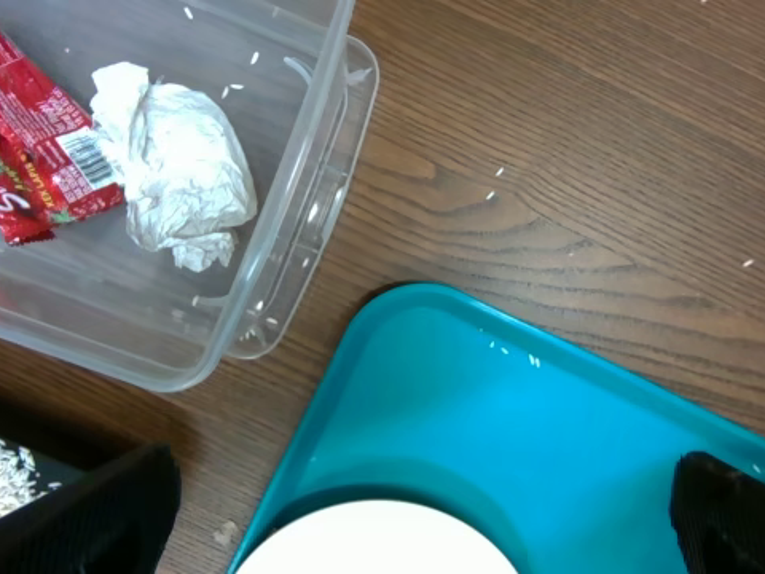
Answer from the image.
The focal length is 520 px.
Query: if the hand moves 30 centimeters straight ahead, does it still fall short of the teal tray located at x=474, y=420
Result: No
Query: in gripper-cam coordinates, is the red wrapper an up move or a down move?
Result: Up
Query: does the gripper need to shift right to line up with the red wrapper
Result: No
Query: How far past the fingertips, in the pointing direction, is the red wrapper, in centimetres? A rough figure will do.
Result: ~18 centimeters
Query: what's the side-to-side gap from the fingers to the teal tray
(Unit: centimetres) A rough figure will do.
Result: 3 centimeters right
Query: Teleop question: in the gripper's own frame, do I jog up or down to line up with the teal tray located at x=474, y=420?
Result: Down
